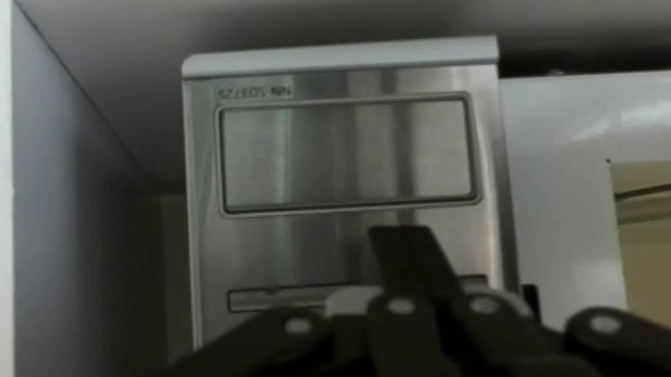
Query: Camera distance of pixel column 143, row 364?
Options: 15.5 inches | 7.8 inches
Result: 15.5 inches
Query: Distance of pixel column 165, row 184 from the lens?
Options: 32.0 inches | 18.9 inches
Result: 18.9 inches
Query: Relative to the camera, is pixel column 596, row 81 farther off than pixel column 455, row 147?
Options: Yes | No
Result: Yes
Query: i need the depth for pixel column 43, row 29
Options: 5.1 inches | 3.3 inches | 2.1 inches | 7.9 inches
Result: 7.9 inches
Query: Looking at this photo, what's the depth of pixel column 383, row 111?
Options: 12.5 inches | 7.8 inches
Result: 7.8 inches
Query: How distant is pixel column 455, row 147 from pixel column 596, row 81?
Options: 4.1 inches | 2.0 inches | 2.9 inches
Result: 2.9 inches
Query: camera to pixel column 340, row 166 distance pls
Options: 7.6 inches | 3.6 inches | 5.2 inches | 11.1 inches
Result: 7.6 inches
